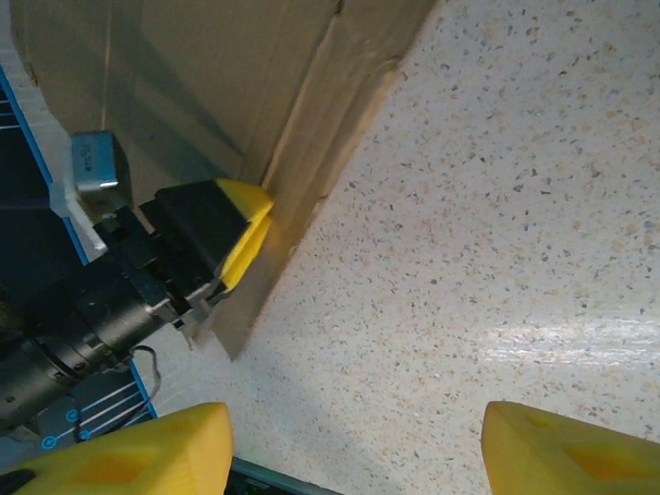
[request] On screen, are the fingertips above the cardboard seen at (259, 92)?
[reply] No.
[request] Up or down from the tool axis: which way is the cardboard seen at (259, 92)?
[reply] Move the gripper up.
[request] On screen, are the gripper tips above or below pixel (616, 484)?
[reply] In the 2D image, the gripper tips are above pixel (616, 484).
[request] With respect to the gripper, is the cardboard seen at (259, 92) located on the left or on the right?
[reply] Left, judging by the image.
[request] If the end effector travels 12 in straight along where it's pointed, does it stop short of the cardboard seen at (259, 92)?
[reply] no
